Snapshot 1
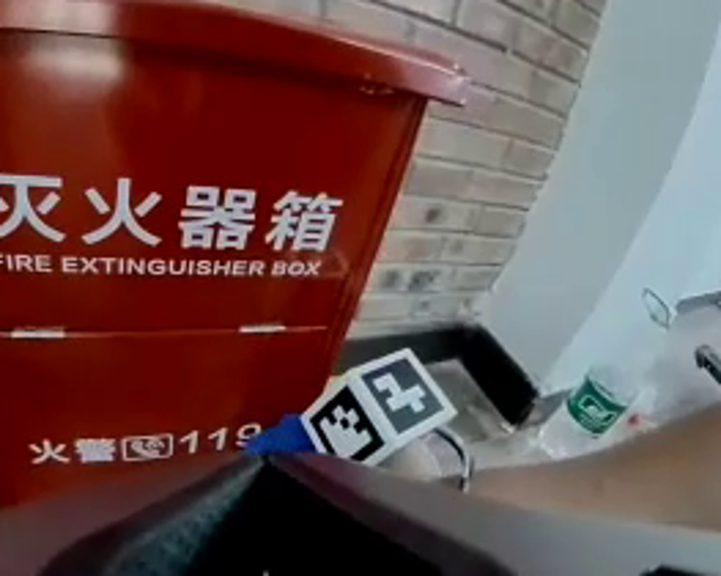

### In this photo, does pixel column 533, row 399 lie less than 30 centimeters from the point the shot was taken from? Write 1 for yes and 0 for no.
0

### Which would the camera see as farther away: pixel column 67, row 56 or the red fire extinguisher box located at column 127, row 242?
The red fire extinguisher box located at column 127, row 242

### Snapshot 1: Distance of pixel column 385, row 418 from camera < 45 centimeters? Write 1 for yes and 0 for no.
1

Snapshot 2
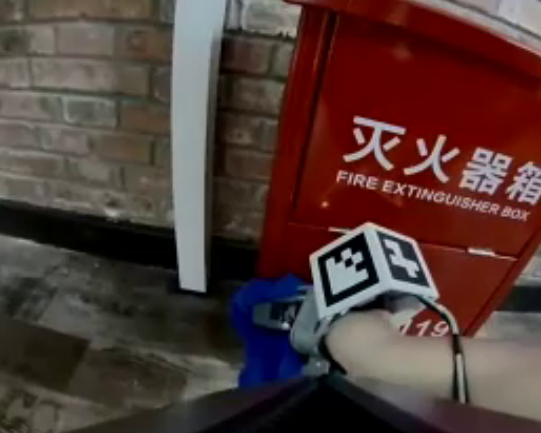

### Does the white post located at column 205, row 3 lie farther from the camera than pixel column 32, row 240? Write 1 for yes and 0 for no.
0

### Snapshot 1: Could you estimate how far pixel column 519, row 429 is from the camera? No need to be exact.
82 centimeters

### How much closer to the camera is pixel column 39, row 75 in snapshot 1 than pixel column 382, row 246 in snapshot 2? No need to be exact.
9 centimeters

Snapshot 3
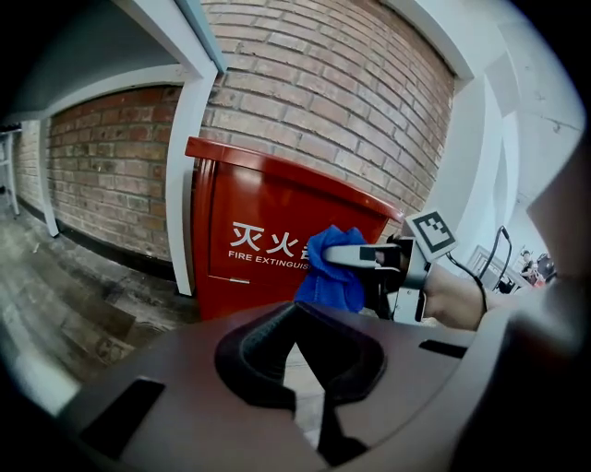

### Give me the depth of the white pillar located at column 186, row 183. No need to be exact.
30 centimeters

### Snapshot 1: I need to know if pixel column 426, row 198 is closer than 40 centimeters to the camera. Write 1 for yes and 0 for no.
0

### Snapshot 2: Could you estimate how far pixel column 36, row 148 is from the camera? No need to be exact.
57 centimeters

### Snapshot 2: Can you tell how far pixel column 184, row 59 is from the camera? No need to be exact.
39 centimeters

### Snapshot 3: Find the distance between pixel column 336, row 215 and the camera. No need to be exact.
22 centimeters

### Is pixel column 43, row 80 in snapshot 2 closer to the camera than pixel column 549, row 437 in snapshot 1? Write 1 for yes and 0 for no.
1

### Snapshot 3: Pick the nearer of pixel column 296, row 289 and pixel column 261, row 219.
Pixel column 261, row 219

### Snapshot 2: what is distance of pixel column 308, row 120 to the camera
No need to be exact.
27 centimeters

